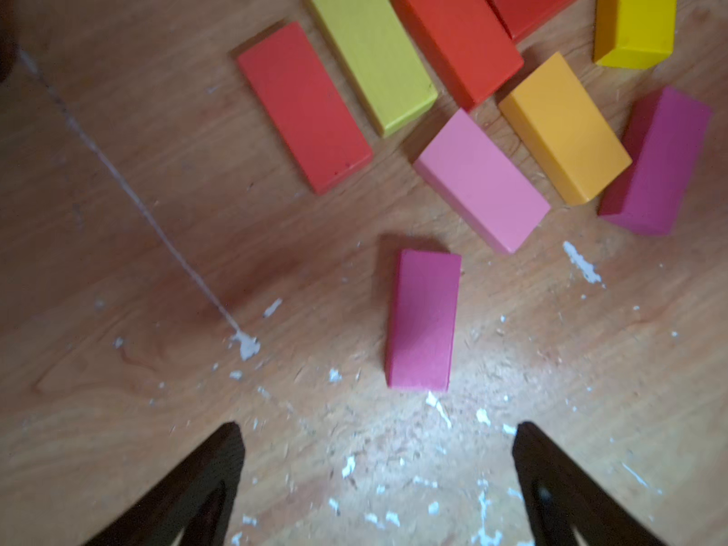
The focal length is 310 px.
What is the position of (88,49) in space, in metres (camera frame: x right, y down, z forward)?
(-0.119, -0.090, 0.134)

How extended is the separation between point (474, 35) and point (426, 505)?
0.21 m

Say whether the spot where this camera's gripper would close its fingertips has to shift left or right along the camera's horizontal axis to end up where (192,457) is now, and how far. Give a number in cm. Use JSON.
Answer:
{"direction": "left", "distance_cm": 4.7}

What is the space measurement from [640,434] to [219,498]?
0.20 metres

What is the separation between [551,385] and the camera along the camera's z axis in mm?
155

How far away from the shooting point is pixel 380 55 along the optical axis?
12.6 cm

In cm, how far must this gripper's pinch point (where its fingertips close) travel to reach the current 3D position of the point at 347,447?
6.7

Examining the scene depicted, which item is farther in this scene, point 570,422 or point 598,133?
point 570,422

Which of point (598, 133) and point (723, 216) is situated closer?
point (598, 133)

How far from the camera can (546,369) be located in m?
0.15

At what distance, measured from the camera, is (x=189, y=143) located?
0.14 metres

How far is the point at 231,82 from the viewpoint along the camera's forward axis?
138 mm

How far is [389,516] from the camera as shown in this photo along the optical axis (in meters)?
0.16

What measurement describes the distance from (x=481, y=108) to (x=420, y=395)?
133 millimetres

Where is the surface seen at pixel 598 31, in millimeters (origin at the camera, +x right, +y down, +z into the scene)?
(112, -108, 138)

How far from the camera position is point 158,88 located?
5.38 inches

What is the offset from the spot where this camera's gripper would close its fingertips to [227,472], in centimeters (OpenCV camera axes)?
(-4.4, 0.7, -0.4)

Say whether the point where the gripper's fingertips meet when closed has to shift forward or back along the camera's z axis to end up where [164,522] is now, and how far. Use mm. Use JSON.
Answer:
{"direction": "back", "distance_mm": 29}

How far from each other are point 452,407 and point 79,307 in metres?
0.18

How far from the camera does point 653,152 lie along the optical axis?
13.2 cm

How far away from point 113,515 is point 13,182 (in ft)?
0.48

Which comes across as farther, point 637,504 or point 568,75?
point 637,504

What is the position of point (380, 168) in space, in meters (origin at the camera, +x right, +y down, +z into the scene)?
(0.008, -0.047, 0.143)

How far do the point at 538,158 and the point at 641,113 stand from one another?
0.05 metres

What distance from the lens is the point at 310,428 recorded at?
152mm
